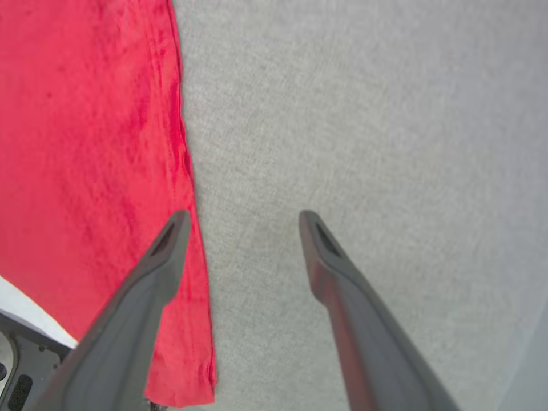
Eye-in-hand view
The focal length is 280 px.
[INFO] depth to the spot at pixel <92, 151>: 0.163 m
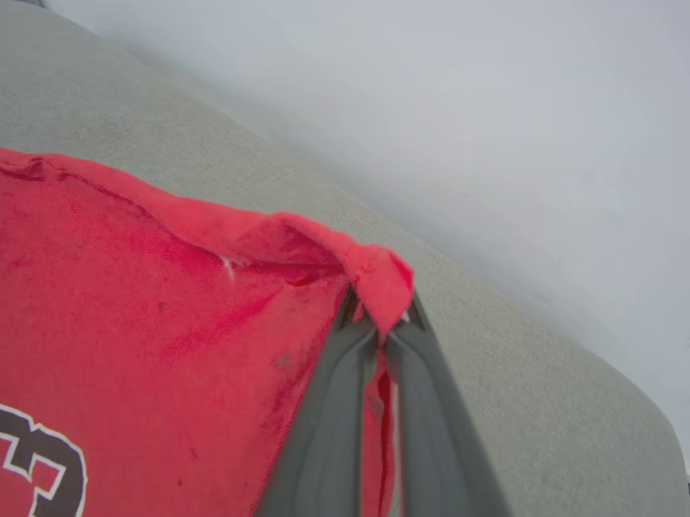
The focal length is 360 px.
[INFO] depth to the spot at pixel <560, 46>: 0.338 m
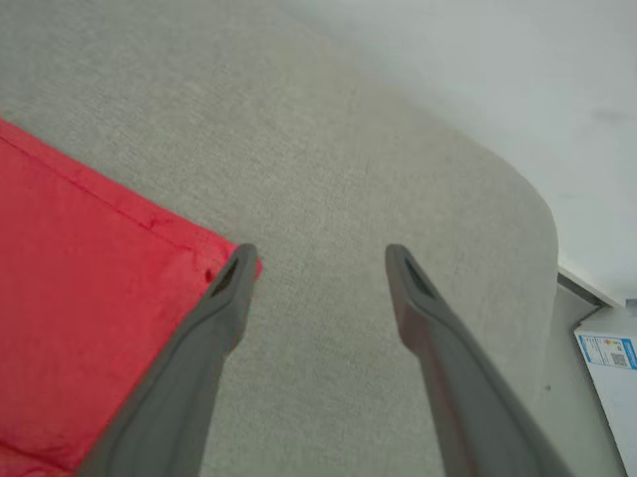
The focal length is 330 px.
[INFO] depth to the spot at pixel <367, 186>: 0.277 m
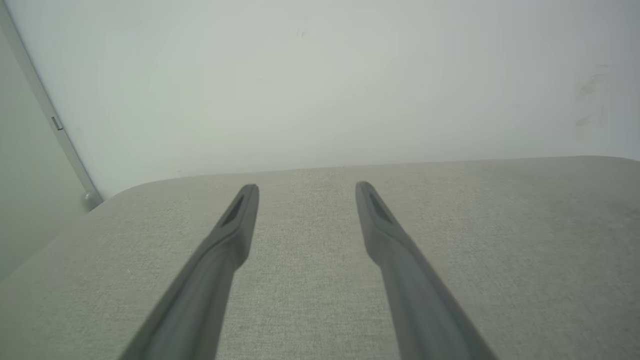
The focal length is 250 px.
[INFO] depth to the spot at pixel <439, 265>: 0.250 m
